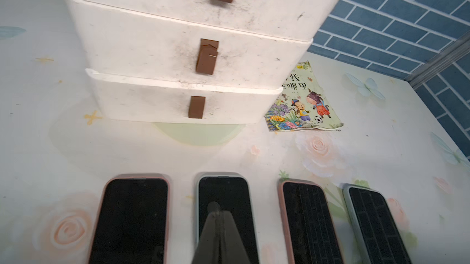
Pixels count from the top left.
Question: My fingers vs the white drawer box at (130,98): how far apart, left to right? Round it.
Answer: 12 cm to the left.

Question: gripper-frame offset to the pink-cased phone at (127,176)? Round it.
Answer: 11 cm to the left, 8 cm down and 11 cm forward.

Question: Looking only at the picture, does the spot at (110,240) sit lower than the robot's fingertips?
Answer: Yes.

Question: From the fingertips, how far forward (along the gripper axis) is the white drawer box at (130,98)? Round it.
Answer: Approx. 16 cm.

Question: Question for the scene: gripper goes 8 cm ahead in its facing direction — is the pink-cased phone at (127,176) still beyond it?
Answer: Yes.

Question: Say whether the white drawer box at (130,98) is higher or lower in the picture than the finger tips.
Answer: Higher.

